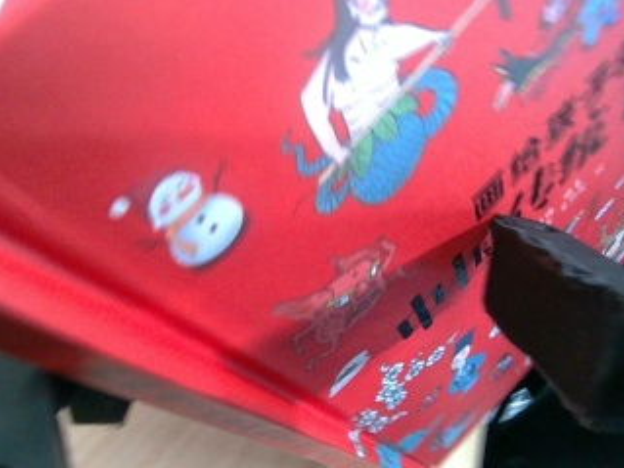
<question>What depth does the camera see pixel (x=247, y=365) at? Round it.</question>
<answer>It's roughly 3 inches from the lens.</answer>
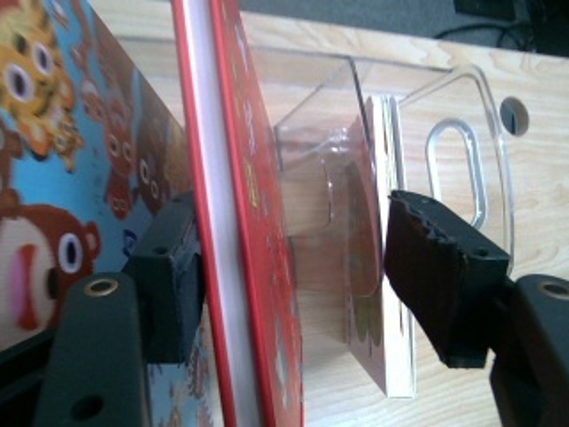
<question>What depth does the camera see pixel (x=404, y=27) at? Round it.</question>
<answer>It's roughly 52 inches from the lens.</answer>
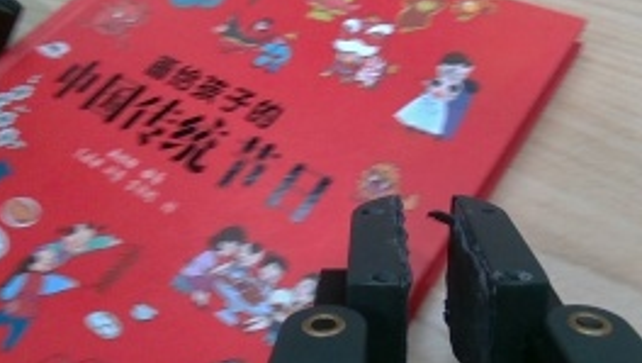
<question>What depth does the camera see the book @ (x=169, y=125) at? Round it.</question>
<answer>It's roughly 6 inches from the lens.</answer>
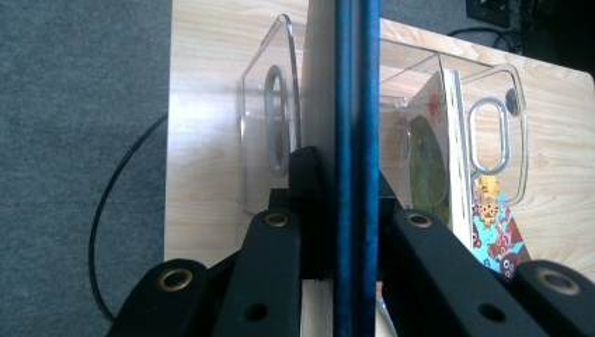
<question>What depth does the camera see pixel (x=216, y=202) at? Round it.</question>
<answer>It's roughly 12 inches from the lens.</answer>
